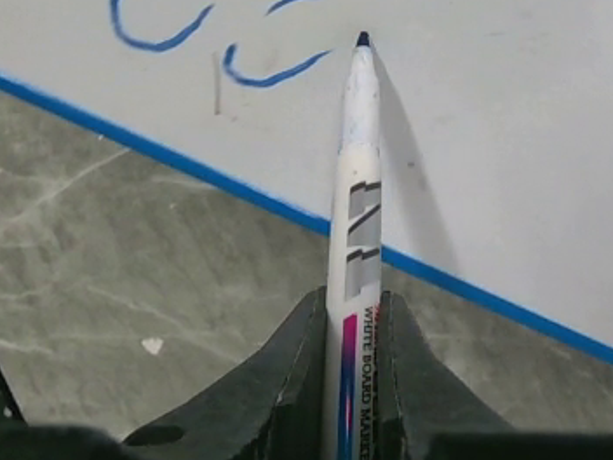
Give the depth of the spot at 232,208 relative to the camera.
About 0.331 metres from the camera.
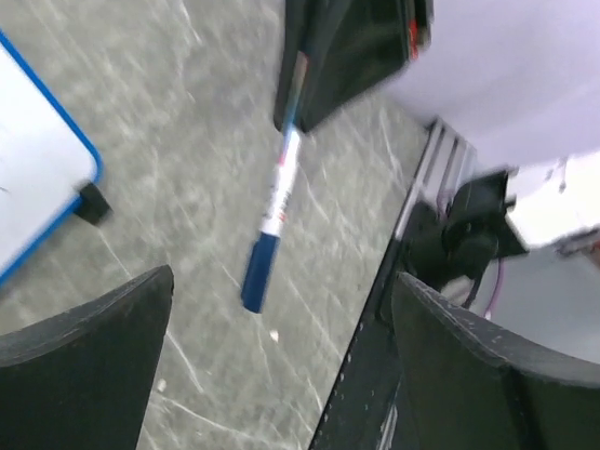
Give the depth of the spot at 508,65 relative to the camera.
About 0.589 metres from the camera.
